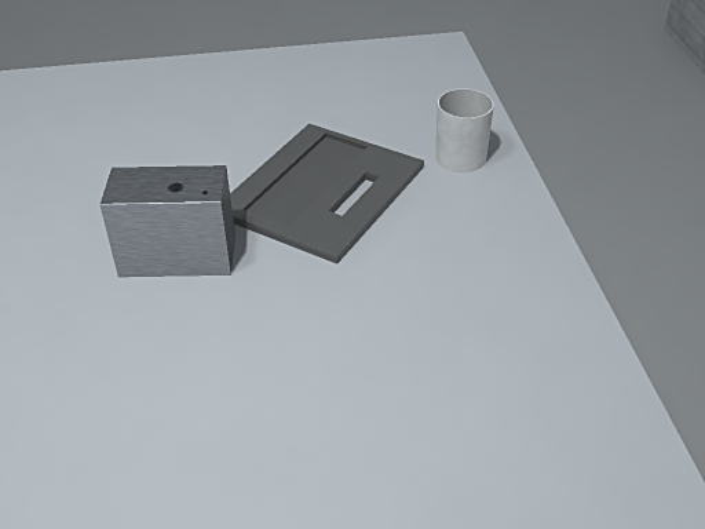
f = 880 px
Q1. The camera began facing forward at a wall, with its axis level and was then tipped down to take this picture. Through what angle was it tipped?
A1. 42 deg.

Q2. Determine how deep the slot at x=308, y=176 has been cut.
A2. 0.5cm.

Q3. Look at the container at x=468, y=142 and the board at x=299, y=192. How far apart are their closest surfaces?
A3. 1.5cm.

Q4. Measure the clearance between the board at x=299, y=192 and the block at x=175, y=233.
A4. 1.3cm.

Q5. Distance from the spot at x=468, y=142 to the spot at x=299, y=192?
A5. 15.4cm.

